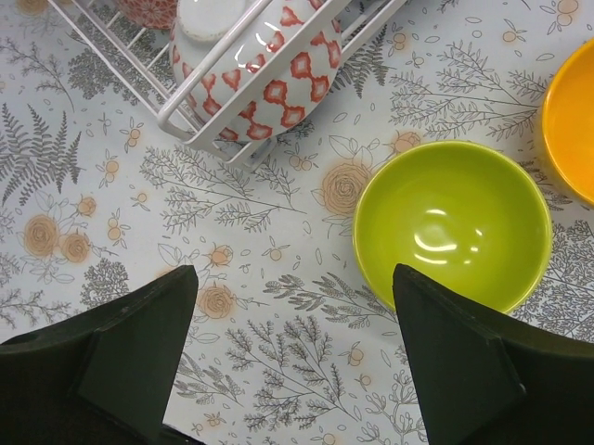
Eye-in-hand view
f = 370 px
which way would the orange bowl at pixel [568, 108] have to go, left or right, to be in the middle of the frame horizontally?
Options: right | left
left
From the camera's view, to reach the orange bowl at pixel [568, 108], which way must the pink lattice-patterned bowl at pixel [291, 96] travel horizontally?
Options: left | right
right
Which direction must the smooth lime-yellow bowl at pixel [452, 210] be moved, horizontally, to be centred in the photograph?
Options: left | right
left
